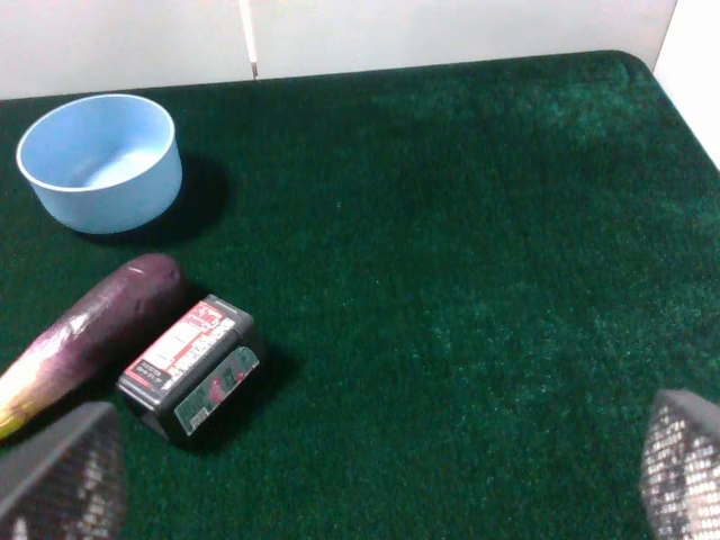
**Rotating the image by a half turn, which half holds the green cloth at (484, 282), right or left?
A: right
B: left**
B

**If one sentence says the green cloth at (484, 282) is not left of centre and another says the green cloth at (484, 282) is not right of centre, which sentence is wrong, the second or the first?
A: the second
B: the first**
A

